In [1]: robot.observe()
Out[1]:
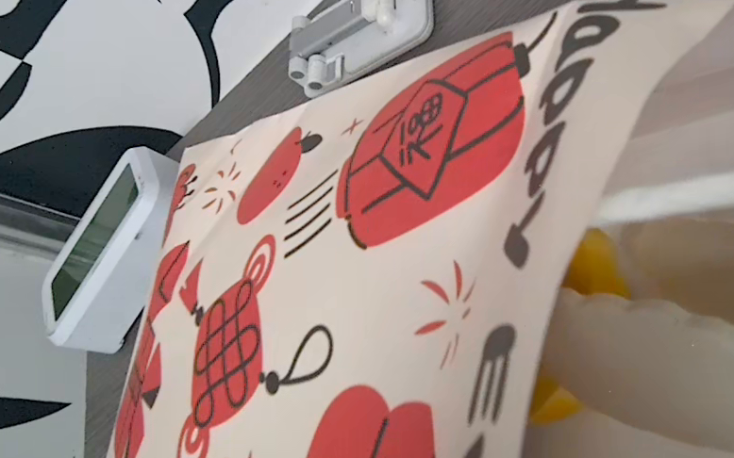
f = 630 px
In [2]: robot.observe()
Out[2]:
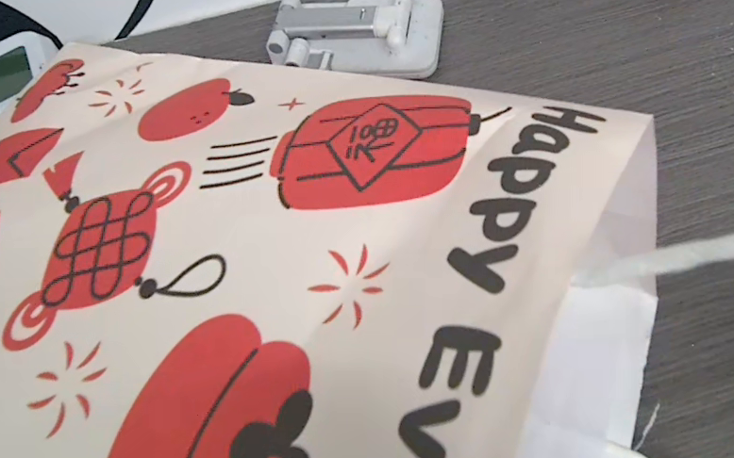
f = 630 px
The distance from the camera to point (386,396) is 12 cm.
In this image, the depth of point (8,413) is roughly 17 cm.
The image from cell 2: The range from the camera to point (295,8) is 42 cm.
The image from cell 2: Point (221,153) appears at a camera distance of 20 cm.
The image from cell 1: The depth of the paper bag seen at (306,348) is 16 cm.
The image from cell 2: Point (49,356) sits 18 cm from the camera.
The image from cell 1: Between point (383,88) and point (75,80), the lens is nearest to point (383,88).
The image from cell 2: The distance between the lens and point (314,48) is 41 cm.
